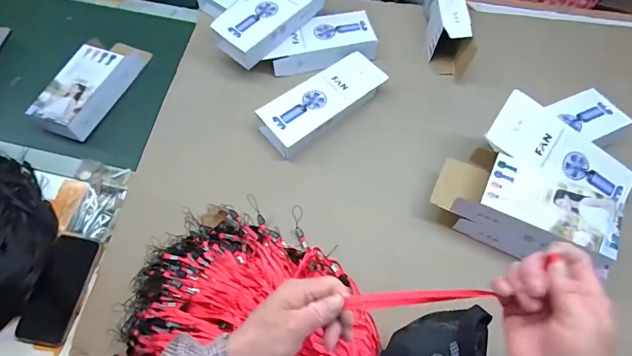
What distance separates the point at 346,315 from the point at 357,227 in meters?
0.374

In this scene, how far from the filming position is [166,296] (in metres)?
0.553

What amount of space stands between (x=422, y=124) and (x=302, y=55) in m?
0.280

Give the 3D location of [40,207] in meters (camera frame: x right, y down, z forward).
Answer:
(-0.481, 0.052, 0.669)

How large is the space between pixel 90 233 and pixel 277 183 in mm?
335

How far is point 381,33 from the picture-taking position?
825 mm

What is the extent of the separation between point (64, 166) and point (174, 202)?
24.6 centimetres

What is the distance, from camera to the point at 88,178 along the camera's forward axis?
2.304 ft

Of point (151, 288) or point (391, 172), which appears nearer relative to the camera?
point (151, 288)

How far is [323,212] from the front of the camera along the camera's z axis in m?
0.716

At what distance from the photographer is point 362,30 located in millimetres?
800

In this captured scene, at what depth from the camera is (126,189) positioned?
69.5 cm

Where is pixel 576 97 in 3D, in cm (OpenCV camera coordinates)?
(49.3, -15.3, 72.6)

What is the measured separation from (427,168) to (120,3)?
2.718 feet

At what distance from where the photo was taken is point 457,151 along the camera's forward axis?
0.691m

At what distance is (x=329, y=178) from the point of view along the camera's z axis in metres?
0.725

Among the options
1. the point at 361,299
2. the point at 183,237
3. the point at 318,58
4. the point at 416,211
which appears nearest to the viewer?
the point at 361,299

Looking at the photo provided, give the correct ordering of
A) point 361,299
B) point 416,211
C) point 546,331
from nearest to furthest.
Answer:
1. point 546,331
2. point 361,299
3. point 416,211

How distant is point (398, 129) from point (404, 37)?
0.778 feet

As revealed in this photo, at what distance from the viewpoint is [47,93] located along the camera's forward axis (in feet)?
2.424

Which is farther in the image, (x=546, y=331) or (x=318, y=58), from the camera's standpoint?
(x=318, y=58)

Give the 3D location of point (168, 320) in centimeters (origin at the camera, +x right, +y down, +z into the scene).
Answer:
(-20.3, 19.6, 52.9)

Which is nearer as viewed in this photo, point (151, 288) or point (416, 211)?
point (151, 288)
